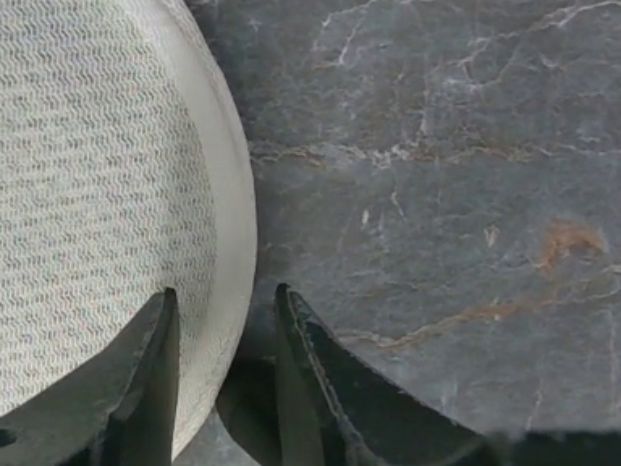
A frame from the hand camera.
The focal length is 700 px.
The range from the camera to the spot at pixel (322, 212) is sixteen centimetres.
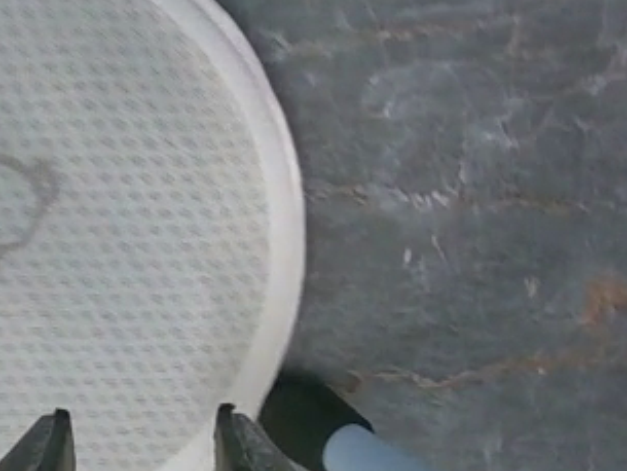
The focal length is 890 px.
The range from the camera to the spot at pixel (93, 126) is twenty-one centimetres.
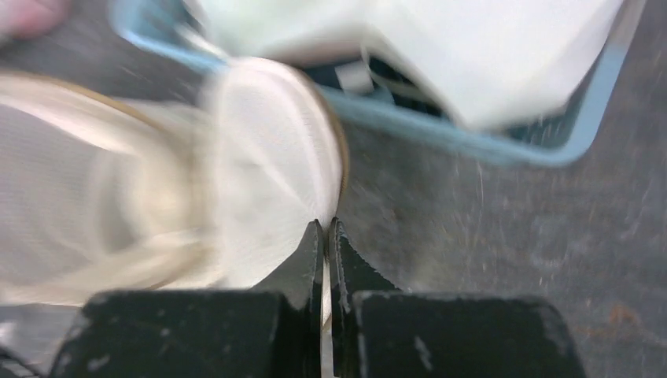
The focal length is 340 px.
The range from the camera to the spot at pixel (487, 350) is three centimetres.
